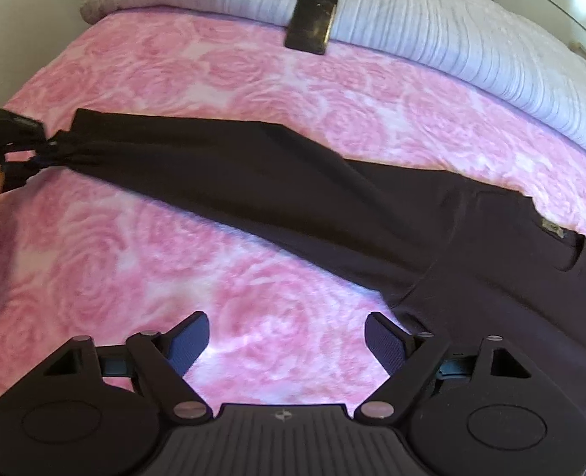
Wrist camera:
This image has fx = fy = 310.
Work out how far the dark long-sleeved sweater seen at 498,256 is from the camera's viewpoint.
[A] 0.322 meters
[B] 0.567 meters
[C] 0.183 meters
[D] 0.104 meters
[A] 0.322 meters
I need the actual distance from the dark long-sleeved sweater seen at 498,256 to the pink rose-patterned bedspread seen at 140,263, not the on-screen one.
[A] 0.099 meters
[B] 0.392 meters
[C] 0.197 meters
[B] 0.392 meters
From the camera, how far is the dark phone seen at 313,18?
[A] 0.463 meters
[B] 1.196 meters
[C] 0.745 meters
[A] 0.463 meters
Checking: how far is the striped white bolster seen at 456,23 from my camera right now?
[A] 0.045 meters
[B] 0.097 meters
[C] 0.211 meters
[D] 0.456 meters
[D] 0.456 meters
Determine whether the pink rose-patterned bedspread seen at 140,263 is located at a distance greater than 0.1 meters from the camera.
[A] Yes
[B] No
[A] Yes
